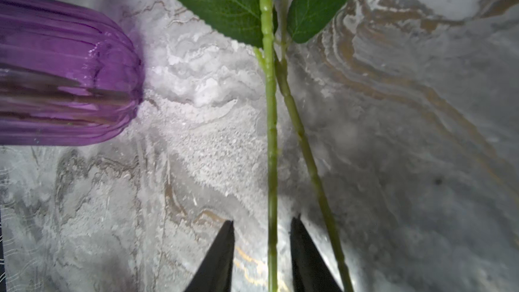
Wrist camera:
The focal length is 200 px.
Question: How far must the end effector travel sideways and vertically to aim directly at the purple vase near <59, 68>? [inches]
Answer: Left 5.4 inches; up 2.3 inches.

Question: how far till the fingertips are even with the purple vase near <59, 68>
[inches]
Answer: About 2.7 inches.

